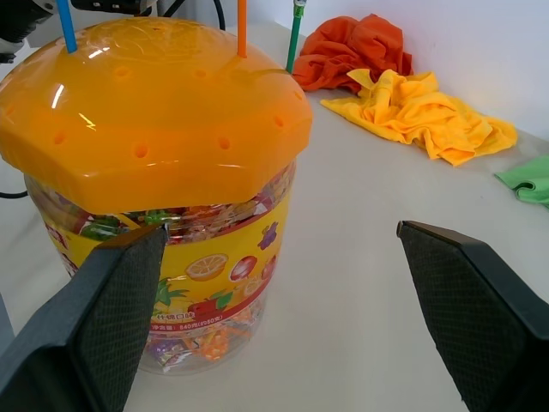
1. Length of the straight line joining the spot at pixel (383,151) and the spot at pixel (371,120), in centimetres? Just the number.
8.0
2. Would the spot at pixel (495,300) be more than 8 cm from the camera in this shot?
No
3. Who's farther from the camera here, the spot at pixel (275,222) or the spot at pixel (371,120)?
spot at pixel (371,120)
4. Please identify which of the spot at pixel (78,328) and the spot at pixel (156,199) is nearest the camera.
spot at pixel (78,328)
5. Could you estimate how much farther the spot at pixel (383,151) is from the camera than the spot at pixel (470,308), in centimetres? Just the number.
45.6
6. What's the 3D distance the spot at pixel (470,308) to the spot at pixel (495,300), in centimetres? Just the number.
0.7
